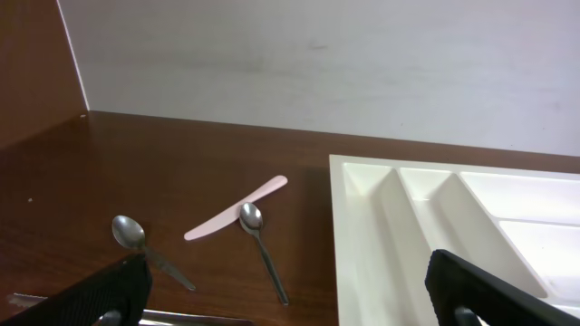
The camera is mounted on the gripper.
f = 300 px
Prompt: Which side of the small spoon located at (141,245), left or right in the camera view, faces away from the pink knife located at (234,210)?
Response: left

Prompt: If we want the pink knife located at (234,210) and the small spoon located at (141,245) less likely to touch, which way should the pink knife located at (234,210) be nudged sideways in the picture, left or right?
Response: right

